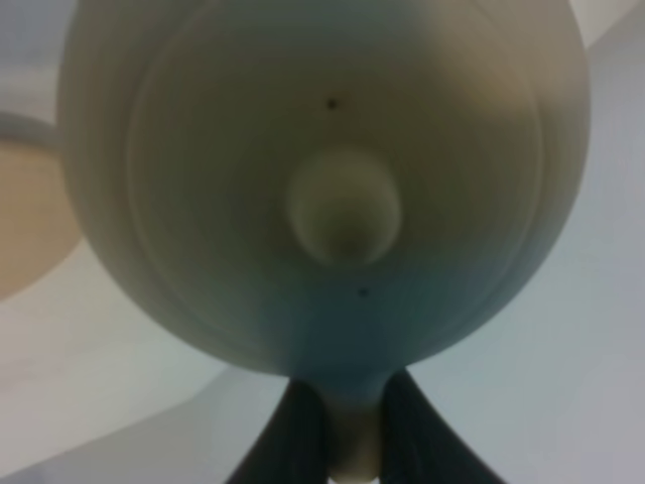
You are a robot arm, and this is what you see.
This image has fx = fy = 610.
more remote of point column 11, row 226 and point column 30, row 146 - Point column 11, row 226.
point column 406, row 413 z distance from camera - 3.8 inches.
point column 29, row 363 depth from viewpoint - 14.1 inches.
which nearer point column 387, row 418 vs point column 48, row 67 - Point column 387, row 418.
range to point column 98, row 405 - 21.1 inches.
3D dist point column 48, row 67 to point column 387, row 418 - 5.1 inches.
